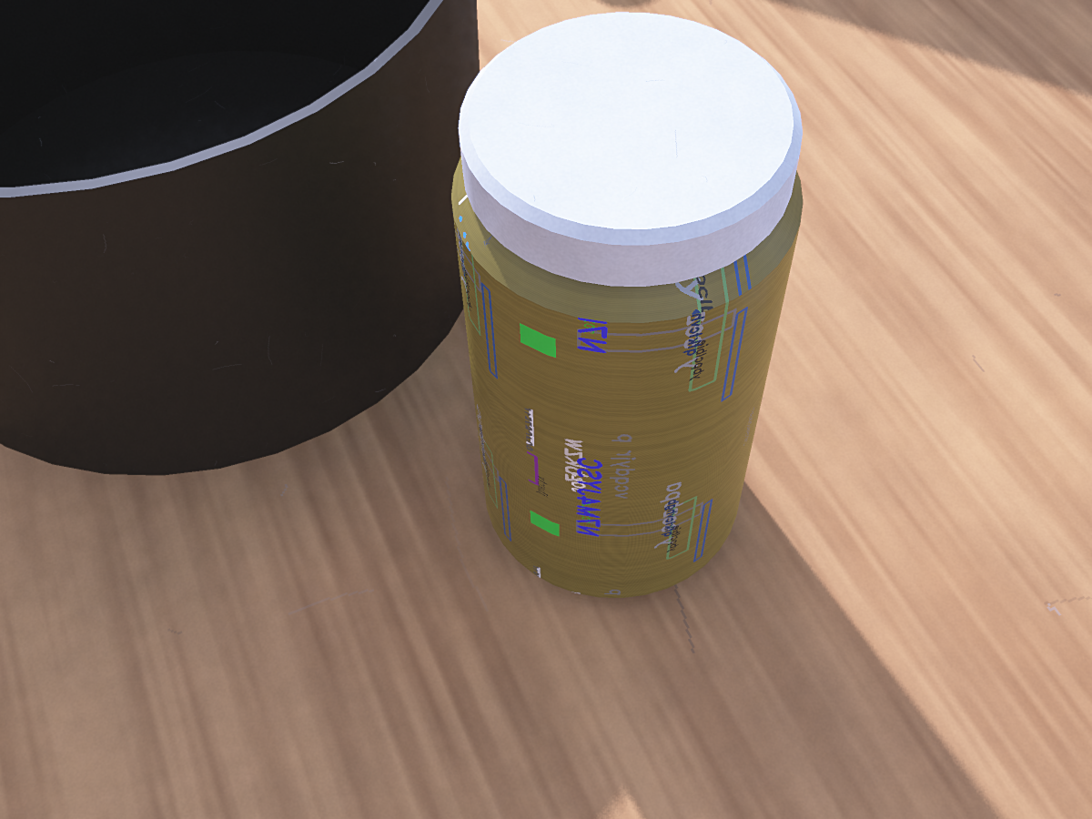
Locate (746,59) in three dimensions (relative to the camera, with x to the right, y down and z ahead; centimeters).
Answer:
(4.0, -7.0, 23.8)

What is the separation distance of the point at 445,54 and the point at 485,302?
0.307 ft

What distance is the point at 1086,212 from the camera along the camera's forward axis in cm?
40.5

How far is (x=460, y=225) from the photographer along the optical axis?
239 mm

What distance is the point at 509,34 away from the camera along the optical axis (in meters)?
0.467

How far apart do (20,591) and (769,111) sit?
238mm

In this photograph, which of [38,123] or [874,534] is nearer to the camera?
[874,534]

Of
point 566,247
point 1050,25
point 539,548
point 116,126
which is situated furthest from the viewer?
point 1050,25

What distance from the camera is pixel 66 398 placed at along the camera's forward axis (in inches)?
12.49

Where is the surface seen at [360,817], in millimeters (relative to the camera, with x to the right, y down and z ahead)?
(-45, 100, 290)

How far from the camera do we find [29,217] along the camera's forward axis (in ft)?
0.852

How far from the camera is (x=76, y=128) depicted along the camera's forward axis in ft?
1.420

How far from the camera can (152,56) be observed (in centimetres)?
45.3

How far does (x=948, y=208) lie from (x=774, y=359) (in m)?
0.093

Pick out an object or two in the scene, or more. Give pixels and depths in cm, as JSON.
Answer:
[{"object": "jar", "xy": [622, 289], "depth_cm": 22.3}]

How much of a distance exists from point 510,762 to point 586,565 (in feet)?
0.172

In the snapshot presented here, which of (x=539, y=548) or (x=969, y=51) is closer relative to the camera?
(x=539, y=548)

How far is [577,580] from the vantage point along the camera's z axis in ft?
1.023
